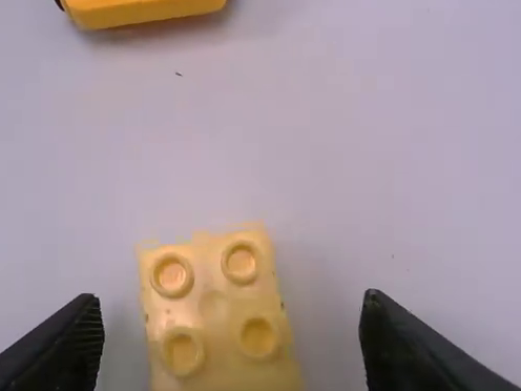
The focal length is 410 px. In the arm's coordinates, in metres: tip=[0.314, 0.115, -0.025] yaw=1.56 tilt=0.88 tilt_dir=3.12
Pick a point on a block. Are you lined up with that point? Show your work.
Block: at (220, 338)
Where the gripper would land if lowered straight down: (230, 315)
Gap right in the picture ≈ -0.003 m
Gap up in the picture ≈ -0.005 m
Picture right, in the arm's axes = (cos(yaw), sin(yaw)) = (cos(1.56), sin(1.56)) = (0.011, 1.000)
Picture up, in the arm's axes = (-sin(yaw), cos(yaw)) = (-1.000, 0.011)
Move = gap right * picture right + gap up * picture up = -0.003 * (0.011, 1.000) + (-0.005) * (-1.000, 0.011) = (0.005, -0.003) m
Target = tip + move = (0.314, 0.115) + (0.005, -0.003) = (0.319, 0.112) m
Length of the move = sqrt(0.005^2 + (-0.003)^2) = 0.006 m
Lined up (within 0.02 m)? 0.006 < 0.02, so yes
